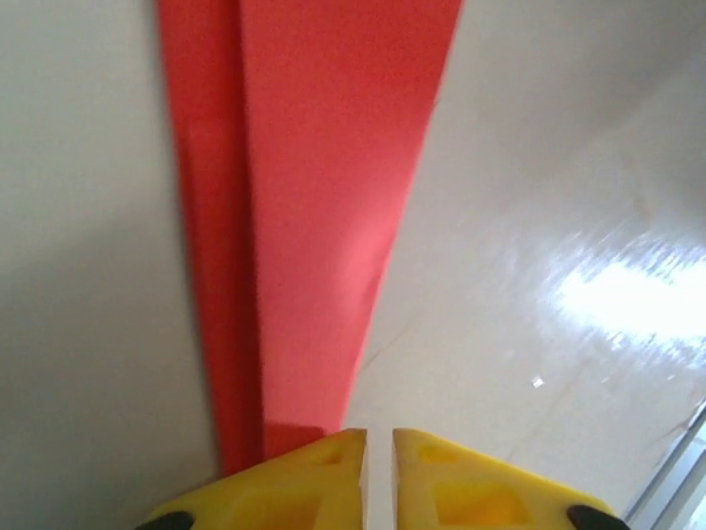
In the real scene, pixel (698, 149) and pixel (635, 486) are separated by 13 cm, point to point.
Along the camera's viewing axis, pixel (8, 498) is 7 cm out.
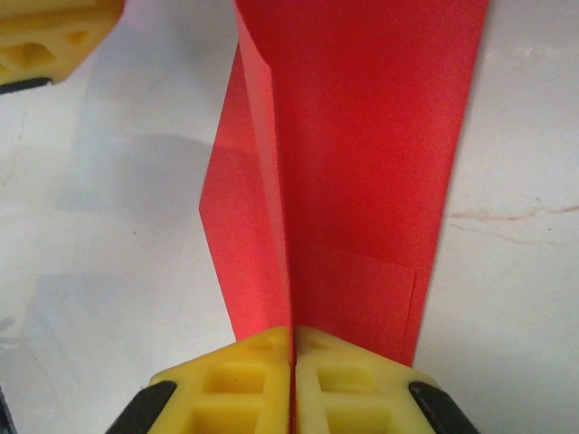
In the real scene, pixel (368, 337) and pixel (84, 70) are separated by 28 cm, point to point.
Along the camera's viewing axis, pixel (439, 123) is 9 cm out.
